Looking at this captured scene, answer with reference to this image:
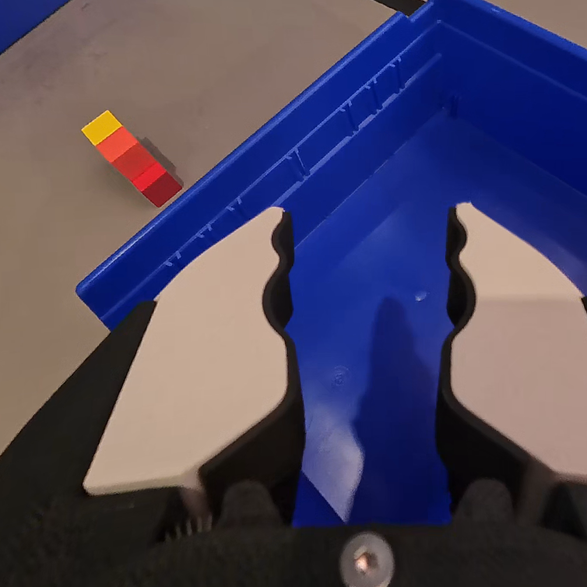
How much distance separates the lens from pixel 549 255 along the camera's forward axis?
0.287 m

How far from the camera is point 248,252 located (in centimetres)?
11.0

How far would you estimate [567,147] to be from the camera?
0.272 metres

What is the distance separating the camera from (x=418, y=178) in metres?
0.335

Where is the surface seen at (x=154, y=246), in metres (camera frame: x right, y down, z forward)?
(-0.072, -0.029, 0.271)

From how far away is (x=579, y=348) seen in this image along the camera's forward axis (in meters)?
0.076

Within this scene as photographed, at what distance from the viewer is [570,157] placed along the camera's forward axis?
275mm

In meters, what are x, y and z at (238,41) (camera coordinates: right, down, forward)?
(-0.051, -0.248, 0.442)

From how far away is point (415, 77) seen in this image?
0.303 meters

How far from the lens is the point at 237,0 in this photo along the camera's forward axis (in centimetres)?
46.2

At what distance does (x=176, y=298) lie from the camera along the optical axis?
100 millimetres

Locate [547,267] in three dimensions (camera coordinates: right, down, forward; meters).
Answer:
(0.056, -0.006, 0.094)
